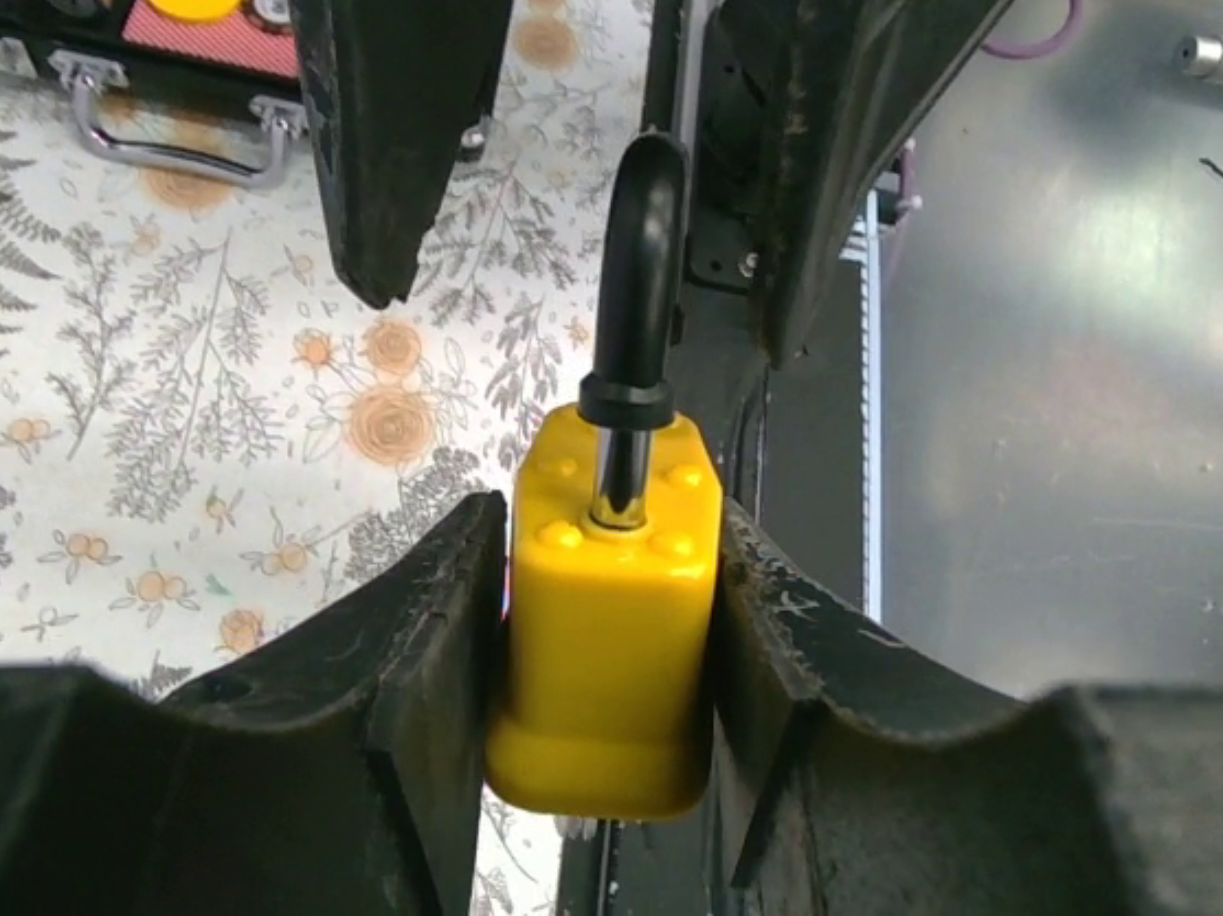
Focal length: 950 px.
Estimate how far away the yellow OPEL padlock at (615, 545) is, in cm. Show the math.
True size ≈ 7.8 cm
Edge pixels: (591, 816), (653, 134)
Size in pixels = √((653 − 591)² + (816 − 134)²) = 685 px
Distance from the camera = focal length × true size ÷ size in pixels = 950 × 7.8 ÷ 685 = 10.8 cm
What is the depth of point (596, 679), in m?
0.11
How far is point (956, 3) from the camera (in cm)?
13.1
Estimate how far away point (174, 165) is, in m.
0.48
